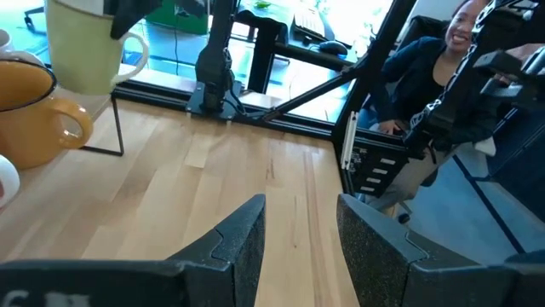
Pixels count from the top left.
In the direction the gripper is pointing, how far off is the amber mug at pixel column 35, row 136? Answer in millimetres. Roughly is fine. Answer: 219 mm
Should the hand be moved left or right to match up with the amber mug at pixel column 35, row 136? Answer: Left
